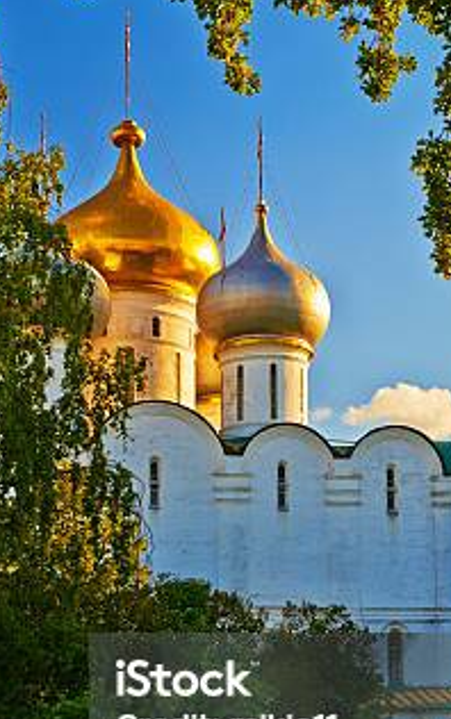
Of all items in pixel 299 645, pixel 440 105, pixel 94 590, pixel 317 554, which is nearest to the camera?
pixel 440 105

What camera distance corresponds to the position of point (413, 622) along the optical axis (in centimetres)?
4436

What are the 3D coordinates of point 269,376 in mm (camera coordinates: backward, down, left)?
(-46823, 505, -1304)

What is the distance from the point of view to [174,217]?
161ft

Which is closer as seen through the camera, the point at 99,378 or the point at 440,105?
the point at 440,105

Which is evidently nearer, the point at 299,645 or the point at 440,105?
the point at 440,105

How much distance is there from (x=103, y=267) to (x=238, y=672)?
3014cm

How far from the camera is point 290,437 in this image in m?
45.4

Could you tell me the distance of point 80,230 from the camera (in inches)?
1892

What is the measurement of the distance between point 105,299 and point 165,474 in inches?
204

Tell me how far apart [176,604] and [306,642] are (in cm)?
854

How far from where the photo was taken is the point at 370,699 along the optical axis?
37.8 meters

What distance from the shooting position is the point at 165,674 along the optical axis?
1986 centimetres

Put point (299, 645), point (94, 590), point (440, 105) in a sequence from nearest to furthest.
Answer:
point (440, 105), point (94, 590), point (299, 645)

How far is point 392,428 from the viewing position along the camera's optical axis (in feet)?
153

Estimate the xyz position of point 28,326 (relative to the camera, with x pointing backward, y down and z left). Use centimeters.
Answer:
(-1632, -34, 201)

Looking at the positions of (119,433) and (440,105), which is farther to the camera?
(119,433)

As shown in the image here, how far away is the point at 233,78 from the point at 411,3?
3.08 feet

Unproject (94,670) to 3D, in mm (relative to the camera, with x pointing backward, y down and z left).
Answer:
(-19550, 3853, 1626)

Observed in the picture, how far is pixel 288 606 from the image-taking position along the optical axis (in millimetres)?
40263

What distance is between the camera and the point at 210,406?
53.9 metres

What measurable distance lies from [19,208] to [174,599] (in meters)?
14.3

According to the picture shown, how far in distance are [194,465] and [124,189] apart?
970cm
